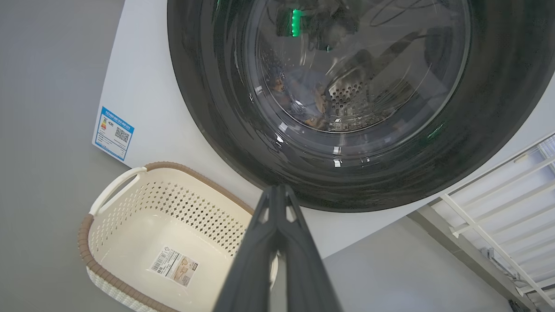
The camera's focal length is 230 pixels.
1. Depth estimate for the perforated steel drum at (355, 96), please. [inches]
about 13.8 in
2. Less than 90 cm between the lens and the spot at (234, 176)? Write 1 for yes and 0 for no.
1
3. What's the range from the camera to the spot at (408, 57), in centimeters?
about 30.0 cm
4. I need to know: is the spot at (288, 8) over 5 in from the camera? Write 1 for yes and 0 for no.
1
